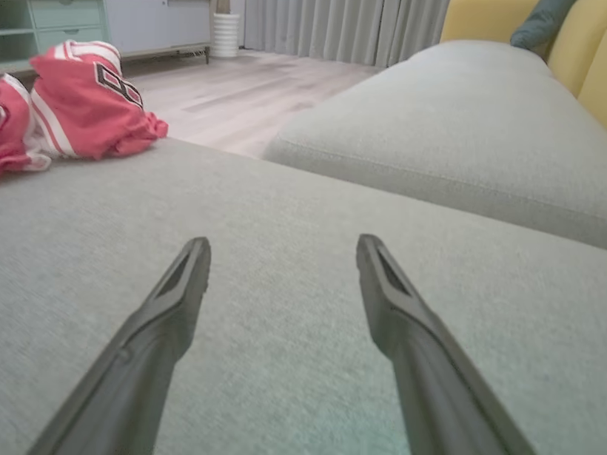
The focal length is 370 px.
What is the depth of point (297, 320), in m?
0.177
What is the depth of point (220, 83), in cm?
246.0
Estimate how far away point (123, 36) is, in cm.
228.5
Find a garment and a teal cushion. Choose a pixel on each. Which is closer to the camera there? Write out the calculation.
Garment: at (97, 124), depth ≈ 34.8 cm
Teal cushion: at (534, 34), depth ≈ 179.5 cm
Comparison: 34.8 < 179.5
Closer: garment
